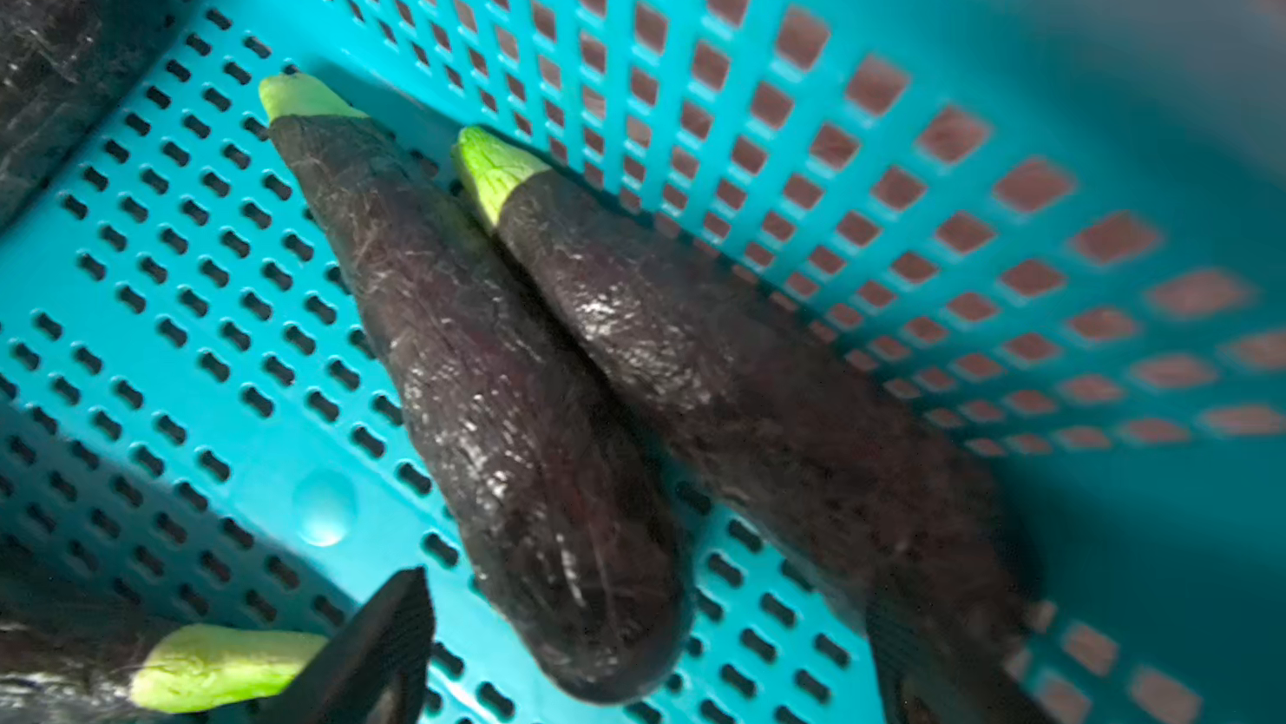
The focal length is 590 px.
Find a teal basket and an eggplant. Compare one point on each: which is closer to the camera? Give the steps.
Teal basket: at (1094, 200), depth ≈ 6.6 cm
Eggplant: at (521, 439), depth ≈ 12.0 cm
Depths: 6.6 < 12.0
Answer: teal basket
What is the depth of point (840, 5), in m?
0.066
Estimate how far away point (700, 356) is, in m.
0.118
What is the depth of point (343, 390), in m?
0.155
